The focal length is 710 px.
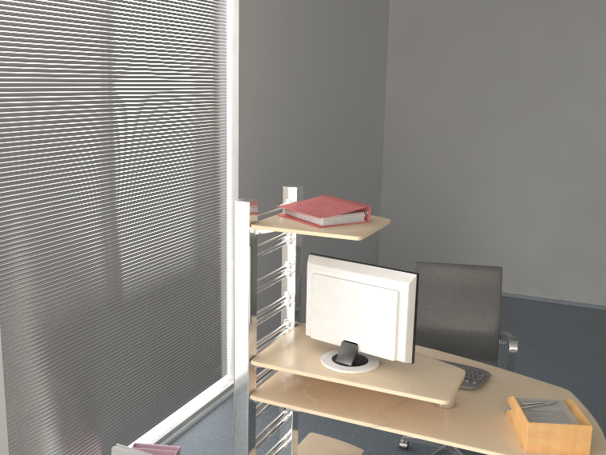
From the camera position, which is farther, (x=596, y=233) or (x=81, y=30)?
(x=596, y=233)

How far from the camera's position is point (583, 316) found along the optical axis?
21.4ft

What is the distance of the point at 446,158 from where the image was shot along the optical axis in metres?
7.09

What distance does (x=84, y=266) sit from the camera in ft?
11.0

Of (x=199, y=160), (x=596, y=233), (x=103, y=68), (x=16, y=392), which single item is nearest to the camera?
(x=16, y=392)

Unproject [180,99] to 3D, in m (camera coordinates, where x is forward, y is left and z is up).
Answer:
(3.95, 0.69, 0.72)

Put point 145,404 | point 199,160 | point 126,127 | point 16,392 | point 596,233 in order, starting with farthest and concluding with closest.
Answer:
point 596,233 > point 199,160 > point 145,404 > point 126,127 > point 16,392

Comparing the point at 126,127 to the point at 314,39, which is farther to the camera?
the point at 314,39

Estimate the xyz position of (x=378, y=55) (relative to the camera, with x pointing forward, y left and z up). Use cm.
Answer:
(688, -72, 166)

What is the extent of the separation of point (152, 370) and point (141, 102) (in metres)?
1.49

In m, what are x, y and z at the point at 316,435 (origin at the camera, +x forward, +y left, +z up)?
(3.91, -0.07, -1.14)

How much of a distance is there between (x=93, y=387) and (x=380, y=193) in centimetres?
447

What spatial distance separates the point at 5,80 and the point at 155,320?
1642 millimetres

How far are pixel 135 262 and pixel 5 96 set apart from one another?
3.95 feet

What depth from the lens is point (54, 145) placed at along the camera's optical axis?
10.1ft

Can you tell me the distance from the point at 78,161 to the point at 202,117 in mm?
1107

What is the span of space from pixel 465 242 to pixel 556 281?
36.4 inches

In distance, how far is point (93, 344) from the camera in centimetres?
347

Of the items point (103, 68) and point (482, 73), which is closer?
point (103, 68)

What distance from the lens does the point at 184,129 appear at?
13.2 feet

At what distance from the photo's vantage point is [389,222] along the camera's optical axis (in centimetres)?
301

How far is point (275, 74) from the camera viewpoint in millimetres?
4868

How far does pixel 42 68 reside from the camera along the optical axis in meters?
2.98
